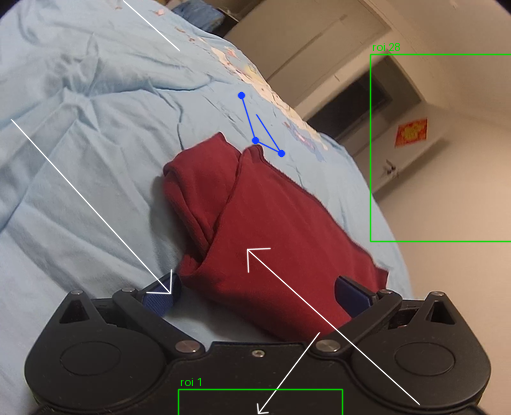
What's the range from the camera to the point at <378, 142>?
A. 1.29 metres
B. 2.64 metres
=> B. 2.64 metres
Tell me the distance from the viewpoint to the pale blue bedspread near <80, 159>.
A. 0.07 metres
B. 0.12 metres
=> B. 0.12 metres
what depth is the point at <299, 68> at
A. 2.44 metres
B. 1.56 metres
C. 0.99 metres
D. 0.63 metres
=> A. 2.44 metres
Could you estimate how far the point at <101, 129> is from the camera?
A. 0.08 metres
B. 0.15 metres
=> B. 0.15 metres
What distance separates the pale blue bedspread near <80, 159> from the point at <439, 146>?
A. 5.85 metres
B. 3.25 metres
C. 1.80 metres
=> B. 3.25 metres
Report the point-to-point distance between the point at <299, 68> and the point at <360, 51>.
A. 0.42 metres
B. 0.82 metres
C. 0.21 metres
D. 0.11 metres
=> B. 0.82 metres
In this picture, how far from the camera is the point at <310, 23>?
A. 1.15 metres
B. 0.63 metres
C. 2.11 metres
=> C. 2.11 metres
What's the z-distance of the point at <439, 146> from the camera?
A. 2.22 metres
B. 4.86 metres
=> A. 2.22 metres
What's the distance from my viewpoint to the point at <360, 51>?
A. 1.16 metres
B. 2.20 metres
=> B. 2.20 metres
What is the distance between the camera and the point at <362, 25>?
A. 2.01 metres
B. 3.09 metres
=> A. 2.01 metres
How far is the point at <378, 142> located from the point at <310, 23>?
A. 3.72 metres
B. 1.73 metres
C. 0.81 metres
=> B. 1.73 metres
